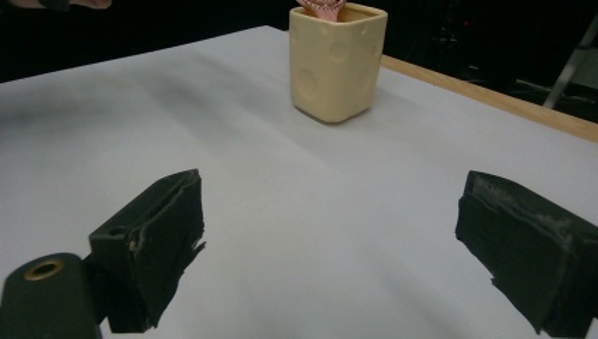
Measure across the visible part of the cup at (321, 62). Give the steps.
Actual size: about 9.7 cm
Endpoints: (289, 62), (380, 62)
Size in the image = 380 - 289 = 91 px
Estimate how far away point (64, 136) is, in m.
0.331
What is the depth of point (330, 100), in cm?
32.4
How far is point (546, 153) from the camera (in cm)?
30.6
